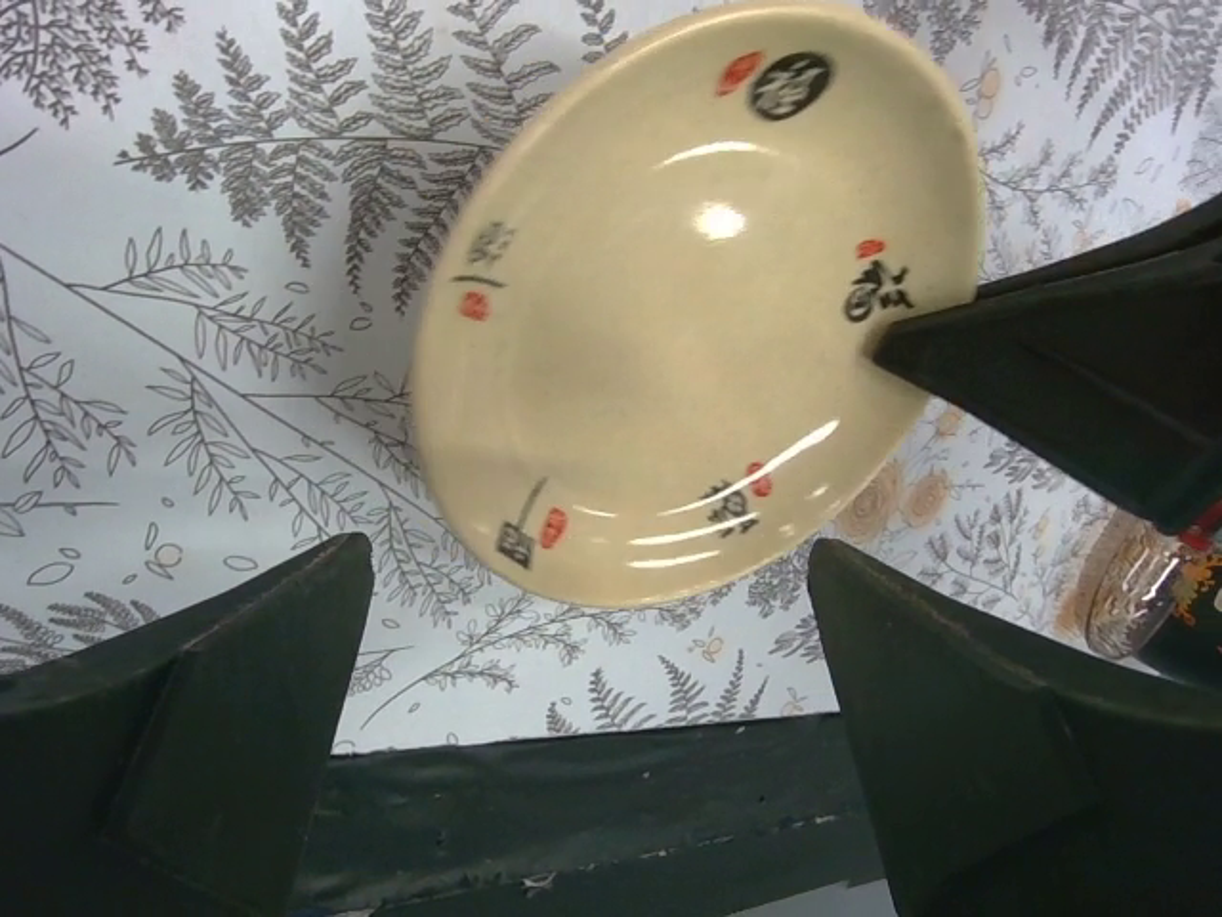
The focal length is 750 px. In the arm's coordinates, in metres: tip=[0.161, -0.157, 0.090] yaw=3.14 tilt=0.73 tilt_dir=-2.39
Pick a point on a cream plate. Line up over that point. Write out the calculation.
Cream plate: pixel (652, 396)
Where the gripper would land: (500, 485)
Offset right in the image: about 0.046 m
Offset up in the image: about 0.014 m
Image right, in the arm's axes = (cos(yaw), sin(yaw)) = (cos(3.14), sin(3.14)) = (-1.000, 0.002)
Image up, in the arm's axes = (-sin(yaw), cos(yaw)) = (-0.002, -1.000)
Move = offset right * image right + offset up * image up = 0.046 * (-1.000, 0.002) + 0.014 * (-0.002, -1.000) = (-0.046, -0.014) m
Target = tip + move = (0.161, -0.157) + (-0.046, -0.014) = (0.115, -0.171) m
Distance to move = sqrt((-0.046)^2 + (-0.014)^2) = 0.048 m
Already lined up (within 0.02 m)? 0.048 >= 0.02, so no
